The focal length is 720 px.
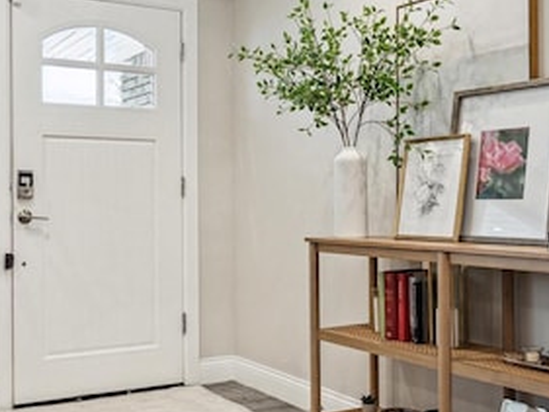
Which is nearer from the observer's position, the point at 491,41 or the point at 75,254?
the point at 491,41

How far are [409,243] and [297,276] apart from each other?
1244 mm

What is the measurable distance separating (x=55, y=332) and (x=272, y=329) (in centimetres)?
115

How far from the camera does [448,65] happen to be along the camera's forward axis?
112 inches

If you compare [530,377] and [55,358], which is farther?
[55,358]

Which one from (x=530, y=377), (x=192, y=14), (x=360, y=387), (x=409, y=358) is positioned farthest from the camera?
(x=192, y=14)

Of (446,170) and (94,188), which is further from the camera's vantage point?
(94,188)

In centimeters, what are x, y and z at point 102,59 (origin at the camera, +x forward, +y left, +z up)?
(381, 92, 78)

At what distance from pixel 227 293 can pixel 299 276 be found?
682mm

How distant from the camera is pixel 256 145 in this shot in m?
4.01

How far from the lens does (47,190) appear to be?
363 centimetres

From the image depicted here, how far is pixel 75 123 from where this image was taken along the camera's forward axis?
3717mm

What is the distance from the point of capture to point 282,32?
12.5ft

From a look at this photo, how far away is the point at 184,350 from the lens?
4.06m

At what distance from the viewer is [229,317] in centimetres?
423

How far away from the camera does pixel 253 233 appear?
4.07 metres

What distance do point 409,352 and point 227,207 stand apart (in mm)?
1906

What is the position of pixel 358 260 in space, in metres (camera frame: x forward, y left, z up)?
(3.33, -0.38, -0.25)

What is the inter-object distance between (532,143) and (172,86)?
2.19 meters

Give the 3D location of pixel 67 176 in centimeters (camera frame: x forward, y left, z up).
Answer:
(369, 108, 15)

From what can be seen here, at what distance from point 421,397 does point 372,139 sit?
112cm

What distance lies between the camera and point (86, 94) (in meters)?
3.77

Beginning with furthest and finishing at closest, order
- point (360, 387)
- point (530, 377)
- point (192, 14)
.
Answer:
point (192, 14), point (360, 387), point (530, 377)
